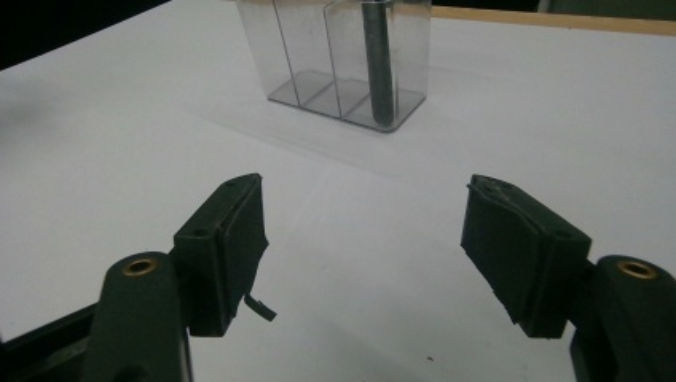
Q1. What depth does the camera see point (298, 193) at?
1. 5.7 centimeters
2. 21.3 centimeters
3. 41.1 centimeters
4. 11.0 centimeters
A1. 2. 21.3 centimeters

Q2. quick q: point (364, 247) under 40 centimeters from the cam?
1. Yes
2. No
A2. 1. Yes

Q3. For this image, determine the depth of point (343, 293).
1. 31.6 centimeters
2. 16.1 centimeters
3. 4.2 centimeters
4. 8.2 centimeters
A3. 2. 16.1 centimeters

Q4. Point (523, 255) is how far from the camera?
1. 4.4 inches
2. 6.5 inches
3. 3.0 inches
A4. 3. 3.0 inches

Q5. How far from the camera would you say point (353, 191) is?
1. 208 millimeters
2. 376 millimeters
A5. 1. 208 millimeters

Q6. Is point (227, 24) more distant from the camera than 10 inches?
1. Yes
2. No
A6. 1. Yes

